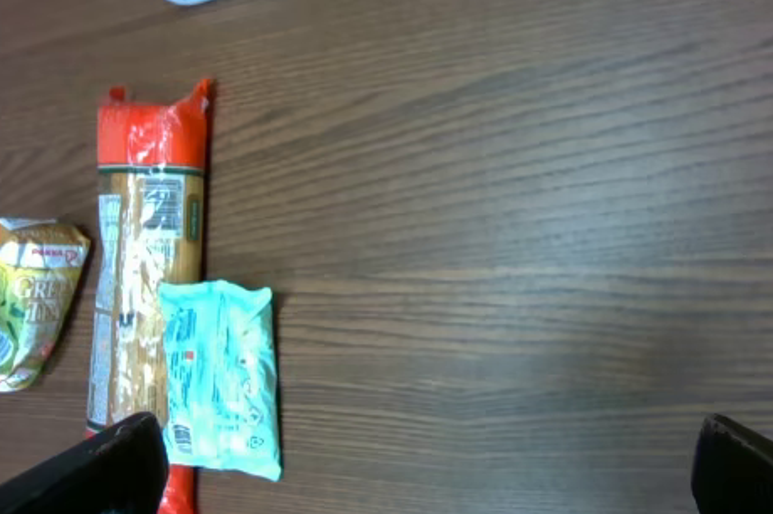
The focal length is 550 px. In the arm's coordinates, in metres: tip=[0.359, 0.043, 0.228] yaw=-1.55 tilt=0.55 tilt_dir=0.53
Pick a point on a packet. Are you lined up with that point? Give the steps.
Packet: at (37, 249)
Going straight down, the gripper lands at: (543, 321)
Offset right in the image ≈ -0.358 m
Offset up in the image ≈ 0.044 m
Image right, in the arm's axes = (cos(yaw), sin(yaw)) = (cos(-1.55), sin(-1.55)) = (0.021, -1.000)
Image up, in the arm's axes = (-sin(yaw), cos(yaw)) = (1.000, 0.021)
Move = offset right * image right + offset up * image up = -0.358 * (0.021, -1.000) + 0.044 * (1.000, 0.021) = (0.036, 0.359) m
New position = tip + move = (0.359, 0.043) + (0.036, 0.359) = (0.395, 0.402) m
Length of the move = sqrt(0.036^2 + 0.359^2) = 0.361 m
Lined up (within 0.02 m)? 0.361 >= 0.02, so no
